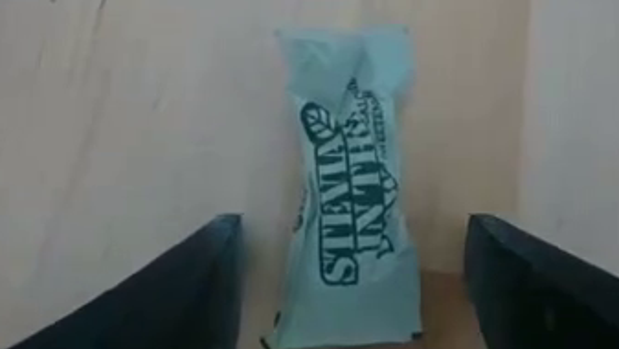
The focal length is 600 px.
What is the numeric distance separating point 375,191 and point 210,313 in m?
0.033

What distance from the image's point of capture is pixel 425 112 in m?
0.108

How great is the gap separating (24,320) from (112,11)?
0.192ft

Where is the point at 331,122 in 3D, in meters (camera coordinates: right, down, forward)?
(0.004, -0.009, 0.099)

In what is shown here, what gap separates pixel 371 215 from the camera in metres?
0.098

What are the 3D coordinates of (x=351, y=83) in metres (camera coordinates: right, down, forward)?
(0.007, -0.015, 0.100)

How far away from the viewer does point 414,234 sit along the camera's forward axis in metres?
0.105

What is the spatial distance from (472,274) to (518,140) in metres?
0.025

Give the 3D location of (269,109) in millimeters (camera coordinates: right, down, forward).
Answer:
(-7, -12, 109)

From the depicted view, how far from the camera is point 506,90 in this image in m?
0.108

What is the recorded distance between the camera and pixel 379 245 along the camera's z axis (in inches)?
3.84

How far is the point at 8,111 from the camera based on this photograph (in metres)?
0.110

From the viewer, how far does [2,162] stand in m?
0.109

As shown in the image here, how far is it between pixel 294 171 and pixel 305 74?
0.018 metres

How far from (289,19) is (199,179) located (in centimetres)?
3.4

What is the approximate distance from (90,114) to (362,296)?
0.194ft

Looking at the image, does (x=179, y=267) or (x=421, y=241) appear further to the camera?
(x=421, y=241)

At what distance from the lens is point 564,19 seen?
110 millimetres

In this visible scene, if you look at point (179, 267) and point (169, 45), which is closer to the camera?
point (179, 267)

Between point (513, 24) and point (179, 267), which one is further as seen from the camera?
point (513, 24)

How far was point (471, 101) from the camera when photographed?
4.26 inches
